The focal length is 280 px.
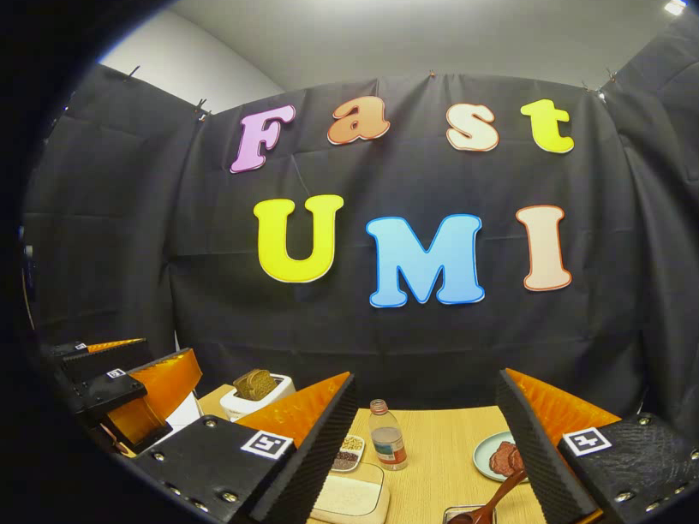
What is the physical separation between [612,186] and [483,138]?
19.37 inches

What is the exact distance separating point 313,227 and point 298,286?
0.698ft

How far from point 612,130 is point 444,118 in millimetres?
679

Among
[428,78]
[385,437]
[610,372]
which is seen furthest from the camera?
[428,78]

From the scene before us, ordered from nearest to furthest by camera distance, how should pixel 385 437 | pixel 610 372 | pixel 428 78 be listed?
pixel 385 437 → pixel 610 372 → pixel 428 78

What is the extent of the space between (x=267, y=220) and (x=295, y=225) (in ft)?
0.35

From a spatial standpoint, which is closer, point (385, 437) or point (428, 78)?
point (385, 437)

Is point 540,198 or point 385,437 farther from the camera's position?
point 540,198

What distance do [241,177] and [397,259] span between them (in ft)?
2.19

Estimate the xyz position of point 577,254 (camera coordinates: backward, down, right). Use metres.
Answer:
(-0.620, -0.024, 0.678)

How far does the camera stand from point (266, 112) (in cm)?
94.3

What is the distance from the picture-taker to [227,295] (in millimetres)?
931

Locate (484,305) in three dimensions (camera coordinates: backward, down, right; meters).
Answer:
(-0.708, 0.144, 0.379)

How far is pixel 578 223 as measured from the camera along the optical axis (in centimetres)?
62.3

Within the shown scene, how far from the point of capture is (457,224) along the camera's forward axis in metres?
0.75

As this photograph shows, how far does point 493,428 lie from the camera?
48.3 centimetres

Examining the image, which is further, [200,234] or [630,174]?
[200,234]

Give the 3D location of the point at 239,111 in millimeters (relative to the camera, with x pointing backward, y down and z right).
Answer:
(-966, -711, -537)

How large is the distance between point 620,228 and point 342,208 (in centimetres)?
91.4

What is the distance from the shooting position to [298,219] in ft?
2.85

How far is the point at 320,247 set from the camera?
84.4 cm

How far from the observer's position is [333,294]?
83.5 cm

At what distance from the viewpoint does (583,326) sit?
1.931ft
